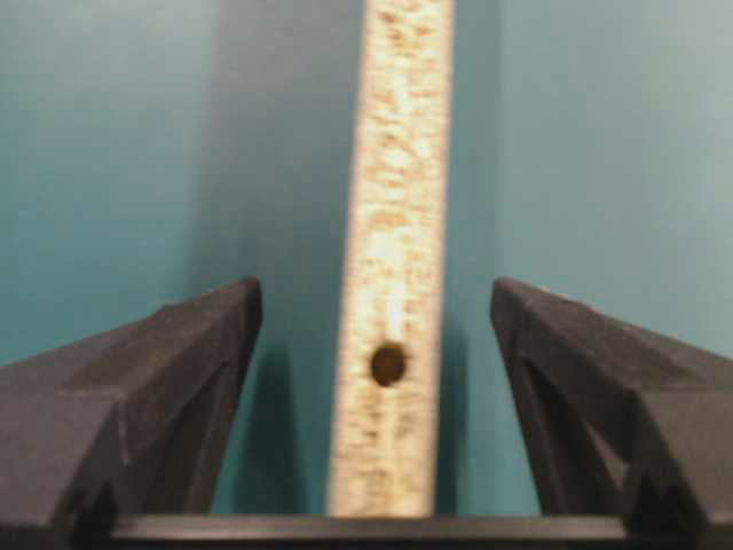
Operator: Find the distance between the board located at (x=396, y=230) and the camera. I need it in cm. Just the number.
Robot: 12.6
Operator: Find the distance between the surface at (x=638, y=261) and the camera. I need it in cm. Just the number.
Robot: 18.1
Operator: Find the distance between the surface at (x=488, y=293) and the camera. I need it in cm. Just the number.
Robot: 17.9
Operator: Find the distance between the surface at (x=703, y=384) and the camera. I need it in cm. Just the number.
Robot: 8.4
Operator: Find the distance between the surface at (x=443, y=267) and the camera. I need it in cm. Just the number.
Robot: 18.1
Operator: Find the distance between the surface at (x=140, y=250) and the camera. I need it in cm. Just the number.
Robot: 18.2
